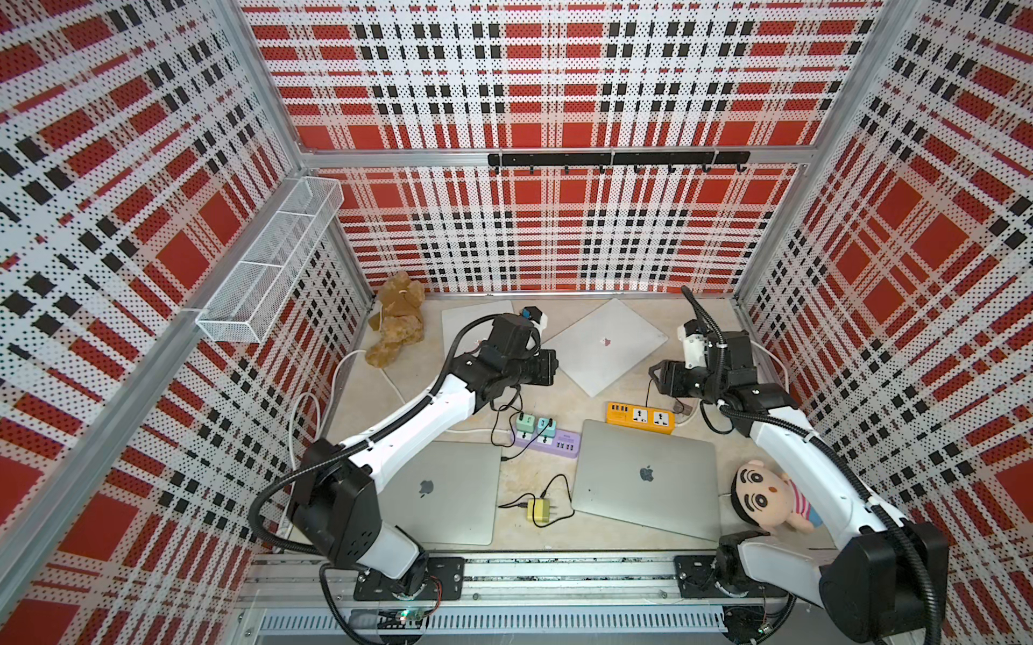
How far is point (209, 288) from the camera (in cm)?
65.1
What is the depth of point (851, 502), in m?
0.436
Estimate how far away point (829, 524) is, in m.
0.457
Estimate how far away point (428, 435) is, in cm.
51.4
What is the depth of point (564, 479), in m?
0.862
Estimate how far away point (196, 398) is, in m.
0.653
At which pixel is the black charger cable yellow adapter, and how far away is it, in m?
(538, 510), 0.811 m
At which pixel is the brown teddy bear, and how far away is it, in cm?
(399, 320), 97.1 cm
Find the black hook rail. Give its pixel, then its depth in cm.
(602, 159), 90.6 cm
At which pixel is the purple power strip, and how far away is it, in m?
(565, 443), 0.893 m
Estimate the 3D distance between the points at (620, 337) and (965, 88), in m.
0.774
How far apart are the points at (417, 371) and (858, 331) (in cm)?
103.6
